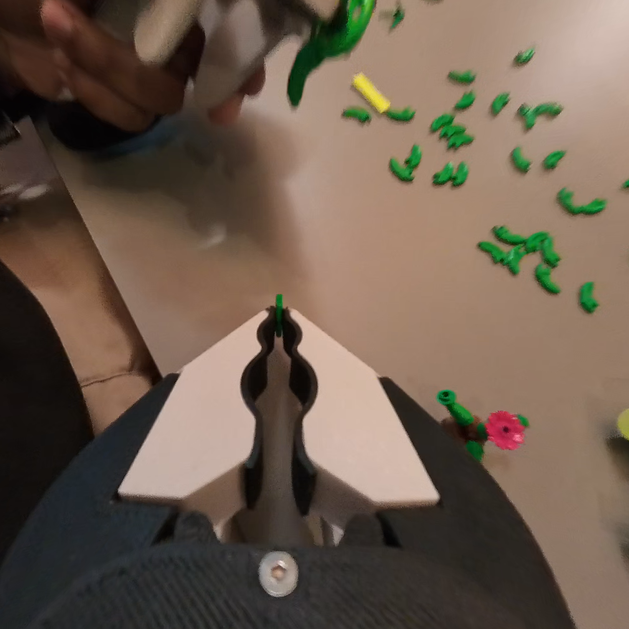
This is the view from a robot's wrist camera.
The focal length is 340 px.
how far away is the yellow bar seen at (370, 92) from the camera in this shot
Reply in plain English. Looks like 240 mm.
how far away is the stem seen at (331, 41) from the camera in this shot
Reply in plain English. Looks like 107 mm.
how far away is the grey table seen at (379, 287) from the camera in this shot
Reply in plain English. Looks like 195 mm.
